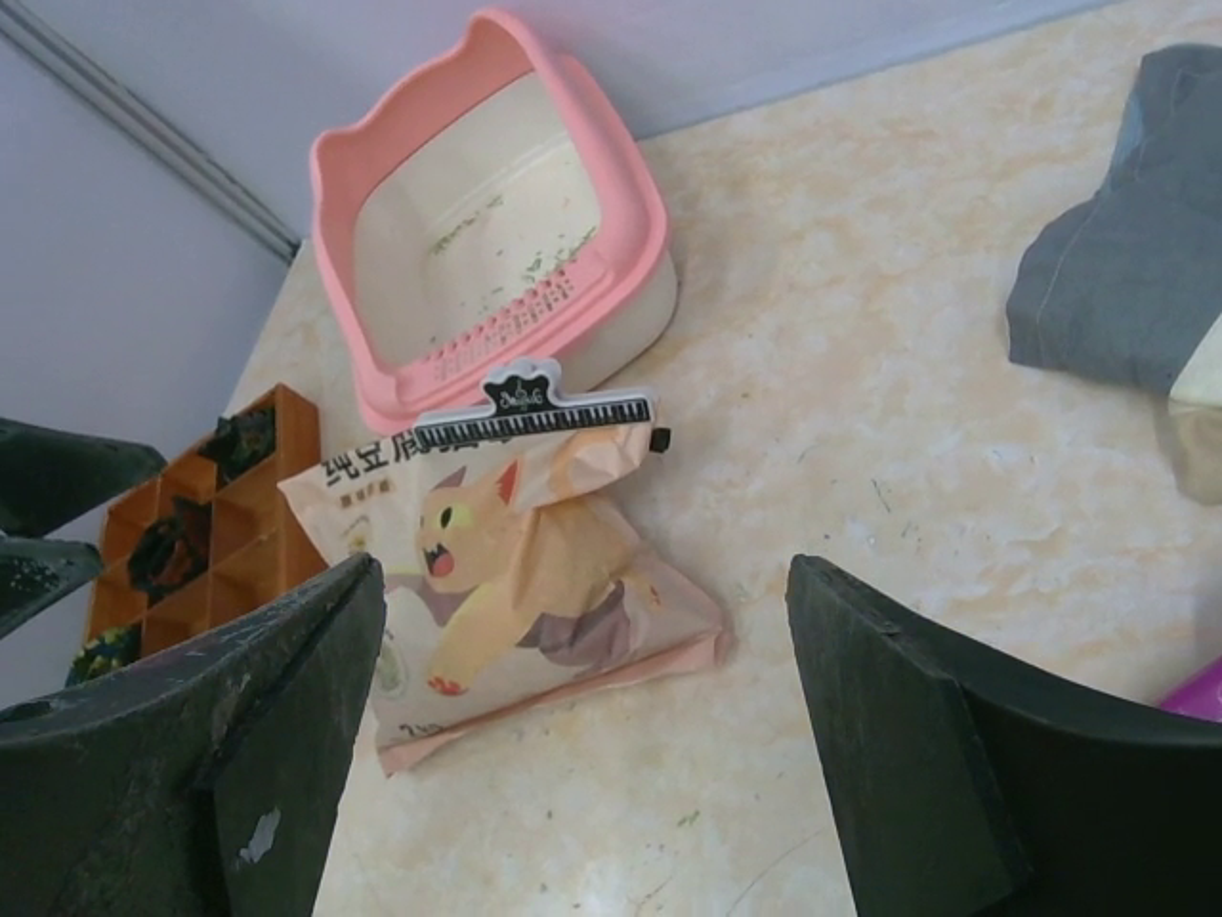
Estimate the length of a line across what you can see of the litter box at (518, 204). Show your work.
True span ≈ 27.3 cm
Endpoints: (319, 262), (646, 168)
Span in the image = √((646 − 319)² + (262 − 168)²) = 340 px
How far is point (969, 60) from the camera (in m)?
0.550
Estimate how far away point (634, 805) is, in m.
0.424
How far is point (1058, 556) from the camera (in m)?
0.375
